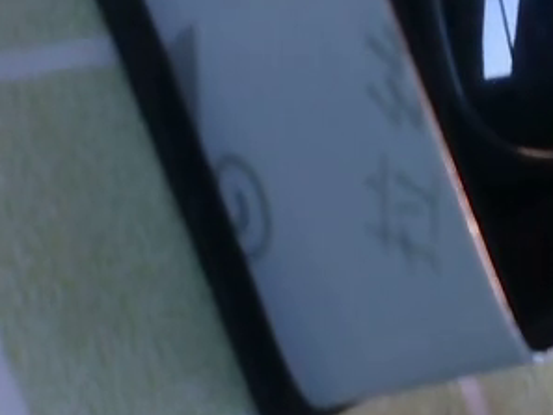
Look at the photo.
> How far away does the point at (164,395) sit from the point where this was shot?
about 106 mm
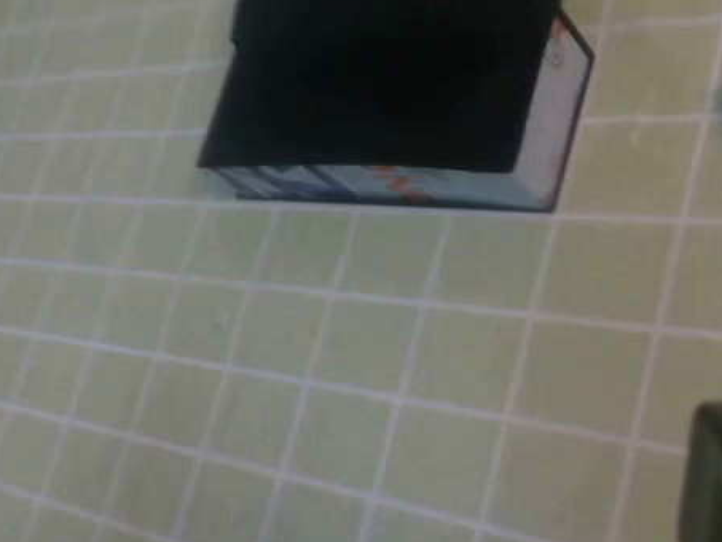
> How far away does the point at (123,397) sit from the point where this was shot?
about 481 mm
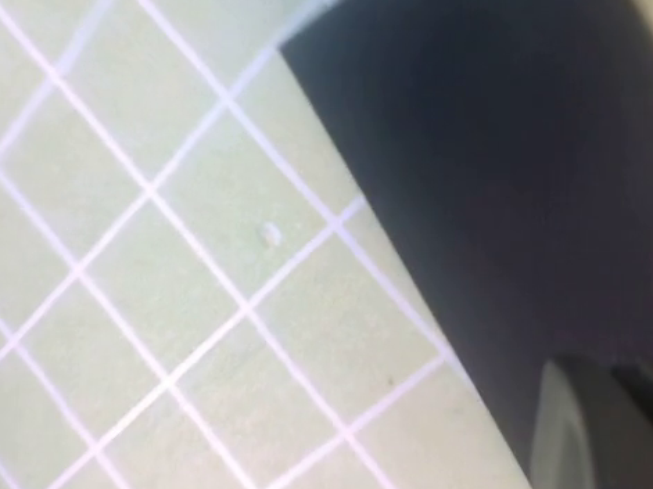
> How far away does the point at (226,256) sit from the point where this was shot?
about 252 mm
